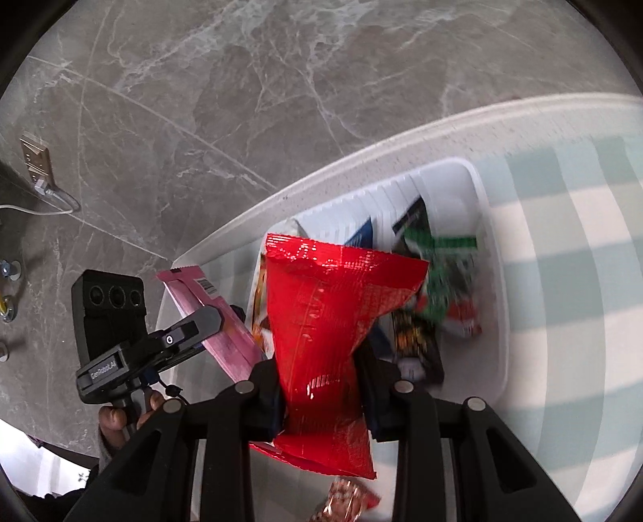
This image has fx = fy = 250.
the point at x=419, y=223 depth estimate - 18.1 cm
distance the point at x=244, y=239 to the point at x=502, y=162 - 38.0 cm
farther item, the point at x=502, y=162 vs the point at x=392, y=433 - the point at x=502, y=162
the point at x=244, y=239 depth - 39.6 cm
